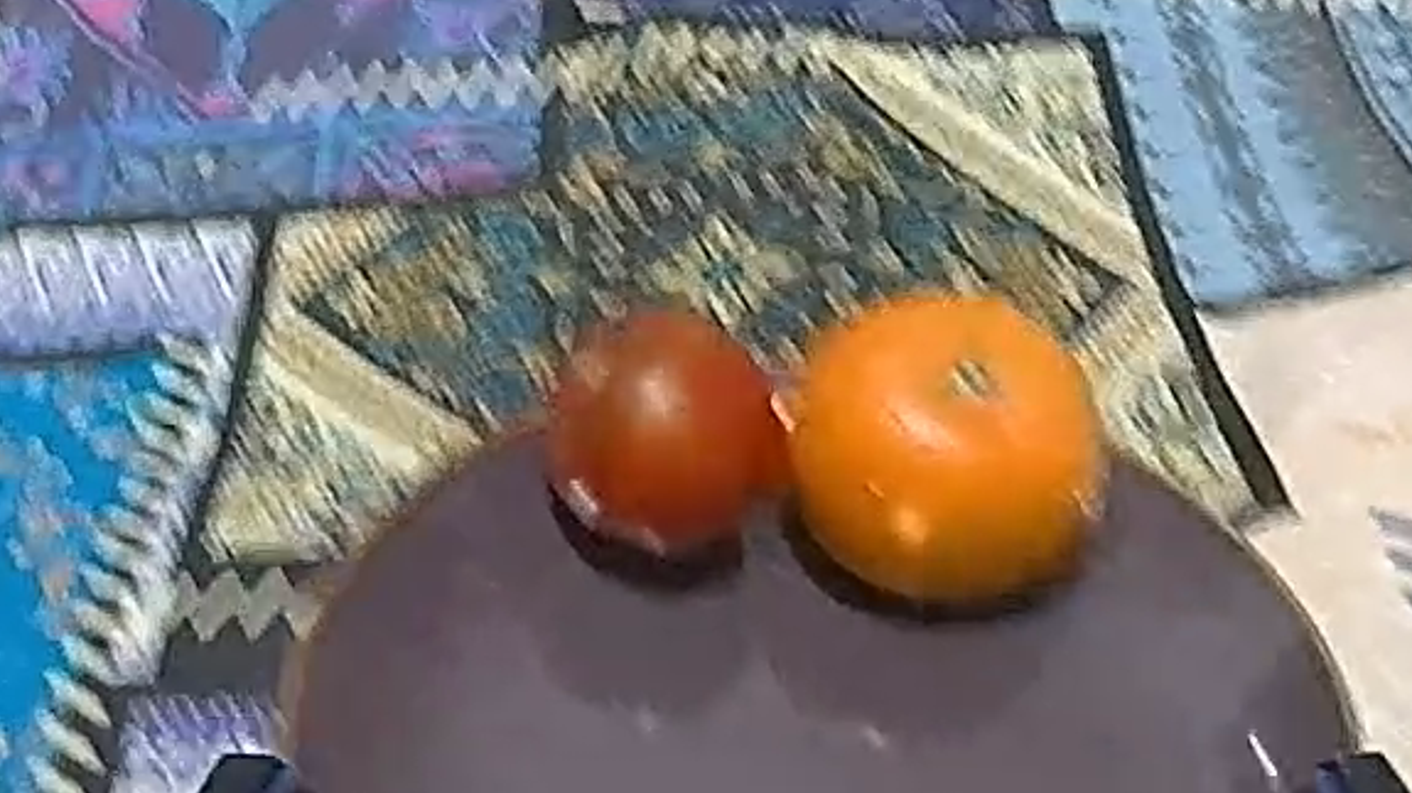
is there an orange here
Yes.

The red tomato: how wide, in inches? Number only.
1.8

